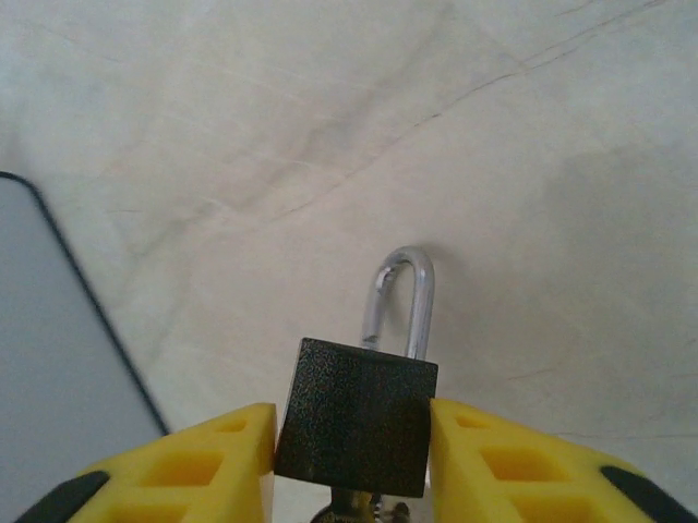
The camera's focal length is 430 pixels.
Input: Pixel (503, 270) or the padlock at (365, 392), which one's closer?
(A) pixel (503, 270) (B) the padlock at (365, 392)
Output: B
Input: dist pixel (440, 447) to the padlock at (365, 392) in centimeters?
Output: 1.8 centimeters
Input: For this image, determine the depth of pixel (400, 344).
(A) 25.0 centimeters (B) 6.4 centimeters (C) 12.6 centimeters (D) 3.2 centimeters
Output: C
Input: How far from the camera would you say pixel (440, 447) is?
(A) 15.2 centimeters (B) 2.1 centimeters (C) 4.1 centimeters (D) 7.9 centimeters
Output: D
Input: Who's farther from the camera here, pixel (240, 194) or pixel (648, 89)?
(A) pixel (240, 194) (B) pixel (648, 89)
Output: A
Input: How far into the scene is pixel (411, 272), counting from the camera?
(A) 4.1 centimeters (B) 7.1 centimeters (C) 12.2 centimeters (D) 20.9 centimeters
Output: C
Input: What is the Euclidean distance between pixel (648, 89) and pixel (503, 270)?
(A) 2.9 centimeters (B) 4.9 centimeters
Output: B
Input: From this vantage point, how far off is pixel (512, 246)?
(A) 5.3 centimeters (B) 44.2 centimeters (C) 21.8 centimeters (D) 10.7 centimeters
Output: D
